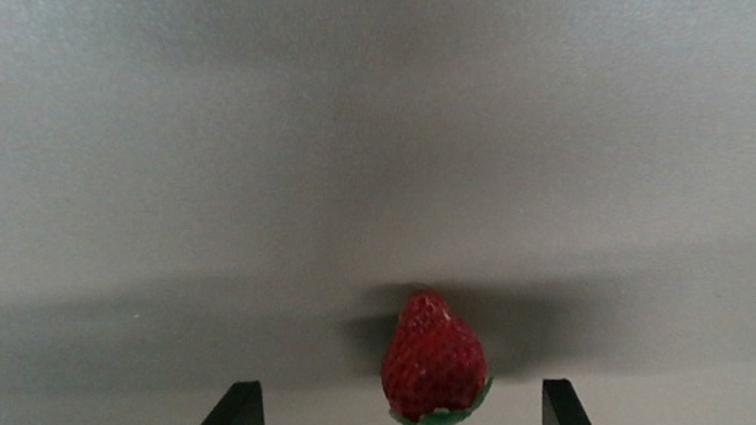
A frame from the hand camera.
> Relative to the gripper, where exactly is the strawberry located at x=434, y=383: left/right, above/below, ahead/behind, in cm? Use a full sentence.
The move that takes the tool tip to the strawberry located at x=434, y=383, in its own frame, is 0.9cm to the right, 1.0cm up and 1.2cm back.
